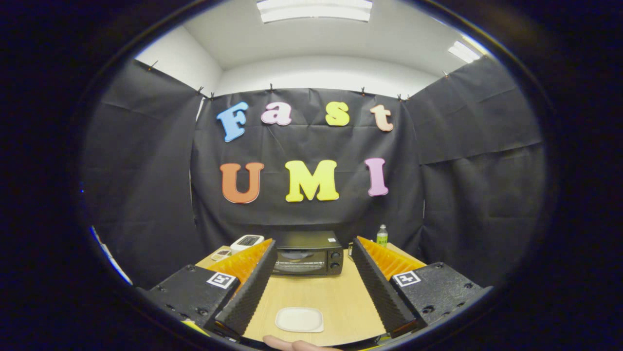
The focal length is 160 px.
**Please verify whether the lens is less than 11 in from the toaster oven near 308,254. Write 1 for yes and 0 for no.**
0

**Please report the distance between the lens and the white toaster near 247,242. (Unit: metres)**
0.66 m

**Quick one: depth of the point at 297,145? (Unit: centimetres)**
110 cm

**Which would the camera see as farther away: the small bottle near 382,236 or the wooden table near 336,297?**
the small bottle

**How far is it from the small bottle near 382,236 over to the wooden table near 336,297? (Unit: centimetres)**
43 cm

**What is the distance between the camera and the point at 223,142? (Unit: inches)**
41 in

